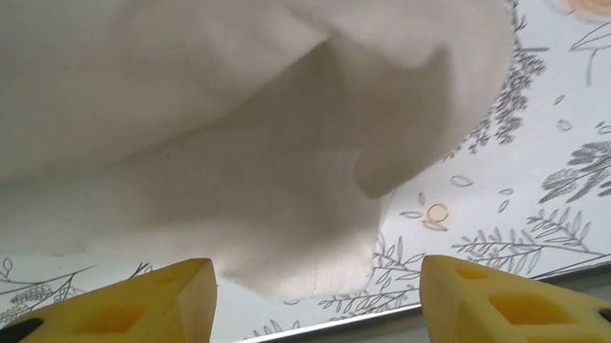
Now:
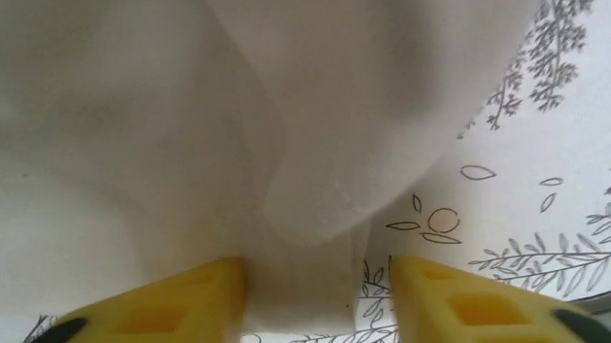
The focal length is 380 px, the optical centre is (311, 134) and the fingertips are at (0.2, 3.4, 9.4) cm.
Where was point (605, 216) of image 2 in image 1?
[539, 218]
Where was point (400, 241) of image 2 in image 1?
[408, 226]
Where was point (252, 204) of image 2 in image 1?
[318, 178]
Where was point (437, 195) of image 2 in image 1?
[435, 195]
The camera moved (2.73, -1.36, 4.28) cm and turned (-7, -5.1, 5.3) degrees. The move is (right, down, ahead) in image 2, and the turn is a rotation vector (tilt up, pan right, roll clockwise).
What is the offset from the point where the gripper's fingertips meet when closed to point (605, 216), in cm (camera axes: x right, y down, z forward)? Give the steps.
In image 1: (539, 218)
Lens distortion: small
Corrected for the turn = (539, 218) rotated by (7, 5.1, -5.3) degrees = (588, 150)
Disparity in y = 150 - 216 = -66 px
Pixels from centre = 150 - 134 = 16 px
Depth = (focal length · move down - pixels from centre · move ahead) / disparity = (380 · (-1.36) - 16 · 4.28) / (-66) = (-516.8 - 68.48) / (-66) = -585.28 / (-66) = 8.9 cm
Right of the camera = (x - centre x) · depth / focal length = (605 - 311) · 8.9 / 380 = 6.9 cm
Down from the camera = (y - centre y) · depth / focal length = (216 - 134) · 8.9 / 380 = 1.9 cm
Offset = (right, down, depth) - fingertips = (6.9, 1.9, 8.9) - (0.2, 3.4, 9.4) = (6.7, -1.5, -0.5) cm
Between the fingers? no
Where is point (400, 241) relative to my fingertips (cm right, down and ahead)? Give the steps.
In image 1: (408, 226)
Lens distortion: small
Corrected for the turn = (408, 226) rotated by (7, 5.1, -5.3) degrees = (449, 169)
Disparity in y = 169 - 241 = -72 px
Pixels from centre = 169 - 134 = 35 px
Depth = (focal length · move down - pixels from centre · move ahead) / disparity = (380 · (-1.36) - 35 · 4.28) / (-72) = (-516.8 - 149.8) / (-72) = -666.6 / (-72) = 9.3 cm
Right of the camera = (x - centre x) · depth / focal length = (400 - 311) · 9.3 / 380 = 2.2 cm
Down from the camera = (y - centre y) · depth / focal length = (241 - 134) · 9.3 / 380 = 2.6 cm
Offset = (right, down, depth) - fingertips = (2.2, 2.6, 9.3) - (0.2, 3.4, 9.4) = (2.0, -0.8, -0.1) cm
Between the fingers? maybe
